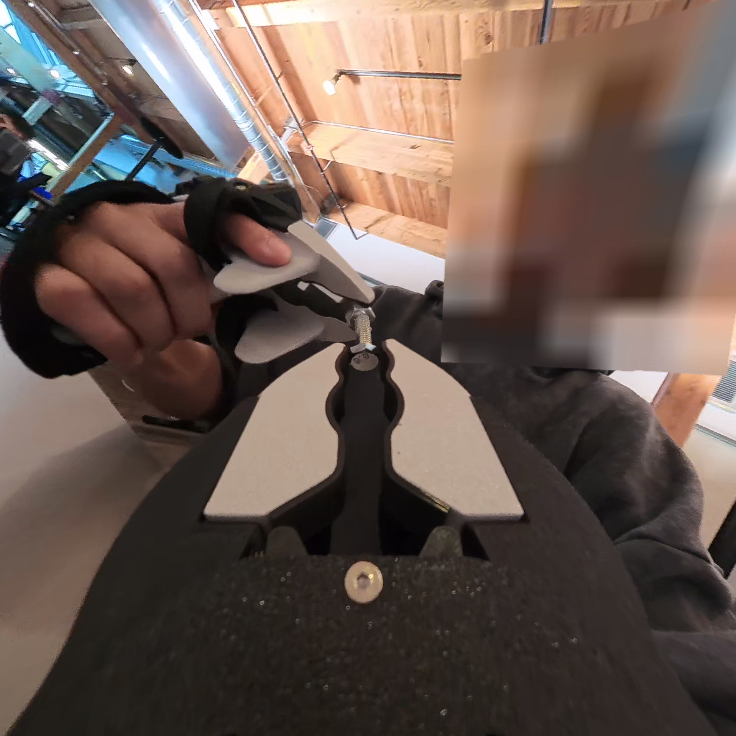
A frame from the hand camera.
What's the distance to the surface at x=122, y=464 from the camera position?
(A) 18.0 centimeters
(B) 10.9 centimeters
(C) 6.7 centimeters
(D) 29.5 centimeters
D

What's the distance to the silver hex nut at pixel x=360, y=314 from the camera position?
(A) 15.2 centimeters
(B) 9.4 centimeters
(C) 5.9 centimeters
A

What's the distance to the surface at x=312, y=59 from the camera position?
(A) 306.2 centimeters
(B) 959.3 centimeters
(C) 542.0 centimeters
A

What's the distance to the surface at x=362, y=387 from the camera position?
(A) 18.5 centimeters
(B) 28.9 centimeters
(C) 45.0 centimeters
C

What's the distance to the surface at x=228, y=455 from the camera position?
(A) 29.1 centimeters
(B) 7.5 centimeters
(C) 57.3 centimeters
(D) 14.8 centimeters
B

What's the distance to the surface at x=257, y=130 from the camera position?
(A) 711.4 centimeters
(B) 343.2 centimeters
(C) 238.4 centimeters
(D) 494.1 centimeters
B

